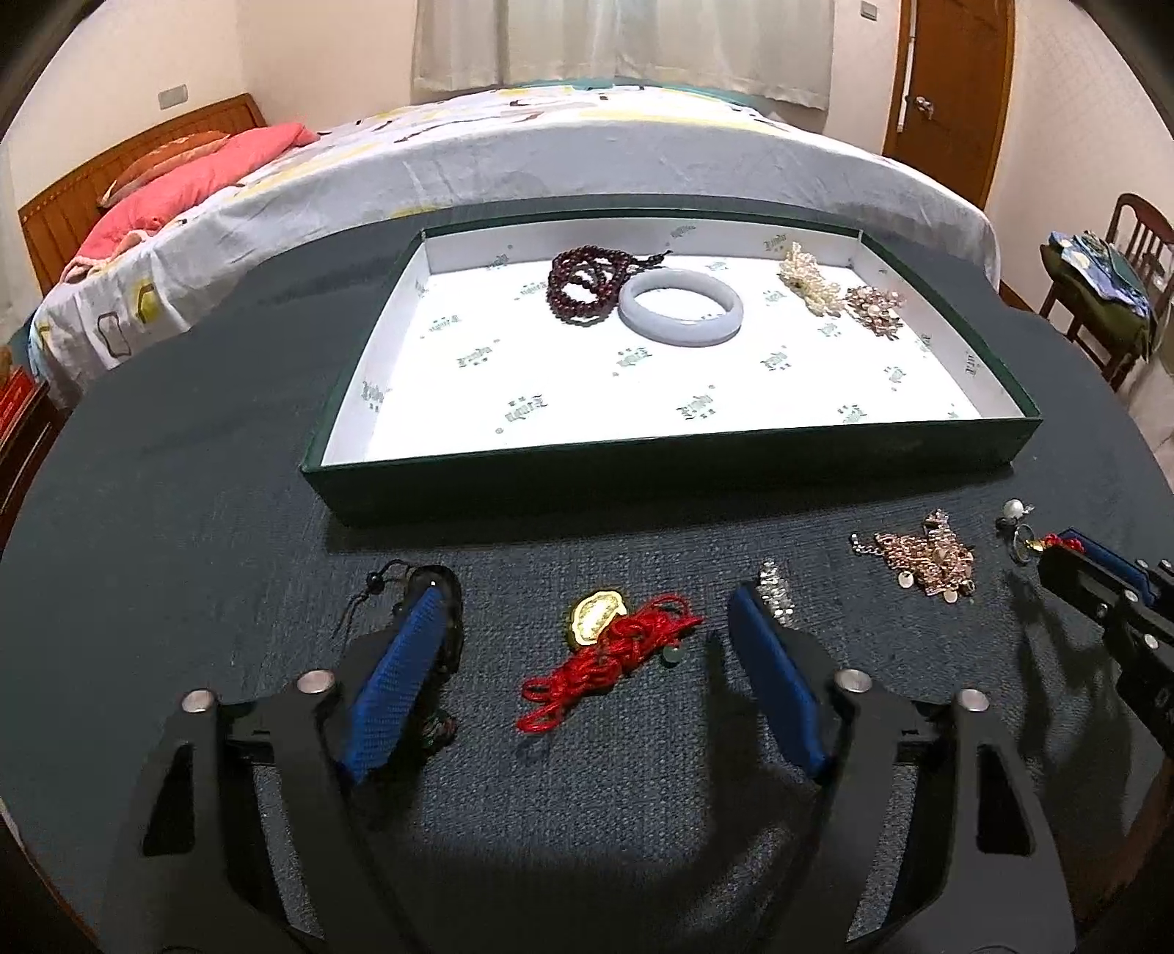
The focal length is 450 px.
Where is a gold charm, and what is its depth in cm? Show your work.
Pixel: (601, 607)
Opposite edges: (568, 641), (619, 593)
Size in the image = √((619 − 568)² + (641 − 593)²) = 70 px
Real size ≈ 2.1 cm
Depth = focal length × real size / size in the image = 450 × 2.1 / 70 = 13.5 cm
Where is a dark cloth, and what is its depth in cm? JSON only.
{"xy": [577, 823], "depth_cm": 9.4}
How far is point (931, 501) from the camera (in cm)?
15.5
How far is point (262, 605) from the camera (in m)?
0.132
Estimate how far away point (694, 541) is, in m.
0.149
